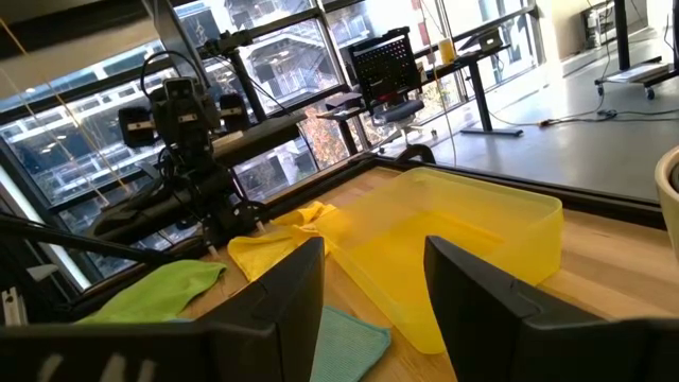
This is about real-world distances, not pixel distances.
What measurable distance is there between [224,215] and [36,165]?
8.963 feet

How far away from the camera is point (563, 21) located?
143.14 inches

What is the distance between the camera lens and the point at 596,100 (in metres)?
2.849

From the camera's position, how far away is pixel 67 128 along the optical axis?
2.536 metres

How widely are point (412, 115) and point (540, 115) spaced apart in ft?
4.022

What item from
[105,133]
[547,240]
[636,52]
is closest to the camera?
[547,240]

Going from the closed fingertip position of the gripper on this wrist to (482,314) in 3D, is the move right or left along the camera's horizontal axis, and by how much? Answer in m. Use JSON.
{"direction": "right", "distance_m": 0.018}

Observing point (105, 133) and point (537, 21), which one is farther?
point (537, 21)

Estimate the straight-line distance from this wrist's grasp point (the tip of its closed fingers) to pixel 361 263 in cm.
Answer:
35.9

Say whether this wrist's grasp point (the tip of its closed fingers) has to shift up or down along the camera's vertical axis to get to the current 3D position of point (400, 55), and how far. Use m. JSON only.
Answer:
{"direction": "up", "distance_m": 0.907}

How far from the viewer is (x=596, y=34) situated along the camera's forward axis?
3.589 m

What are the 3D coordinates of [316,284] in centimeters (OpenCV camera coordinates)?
(-0.7, 2.4, 8.9)

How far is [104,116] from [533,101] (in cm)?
382.2

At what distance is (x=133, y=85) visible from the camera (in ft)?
8.641

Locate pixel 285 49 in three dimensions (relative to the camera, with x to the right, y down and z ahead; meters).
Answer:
(-0.536, -1.303, 3.130)

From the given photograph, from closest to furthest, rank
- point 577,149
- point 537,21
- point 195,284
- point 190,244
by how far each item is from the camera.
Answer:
point 195,284
point 190,244
point 577,149
point 537,21

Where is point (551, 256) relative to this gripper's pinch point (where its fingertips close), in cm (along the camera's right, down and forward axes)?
(17.9, 4.0, 20.4)

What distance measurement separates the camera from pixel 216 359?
0.037 meters

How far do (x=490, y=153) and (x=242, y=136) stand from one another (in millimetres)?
2134

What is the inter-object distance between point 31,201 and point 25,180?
15.1cm

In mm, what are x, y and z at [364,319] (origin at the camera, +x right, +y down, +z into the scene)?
(21, 134, 361)

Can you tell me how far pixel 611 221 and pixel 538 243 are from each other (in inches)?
5.03

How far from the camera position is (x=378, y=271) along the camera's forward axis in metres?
0.432

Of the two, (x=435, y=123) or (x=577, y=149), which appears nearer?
(x=577, y=149)

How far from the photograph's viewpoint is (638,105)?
8.224ft

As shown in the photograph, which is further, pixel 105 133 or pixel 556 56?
pixel 556 56

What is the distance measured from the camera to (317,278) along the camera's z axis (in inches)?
3.55
